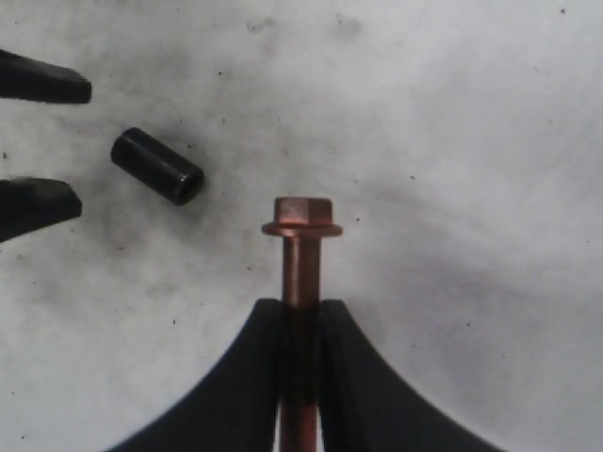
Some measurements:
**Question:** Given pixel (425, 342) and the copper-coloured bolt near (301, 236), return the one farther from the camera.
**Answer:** pixel (425, 342)

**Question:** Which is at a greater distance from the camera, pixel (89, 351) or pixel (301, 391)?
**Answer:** pixel (89, 351)

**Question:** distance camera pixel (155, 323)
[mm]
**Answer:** 210

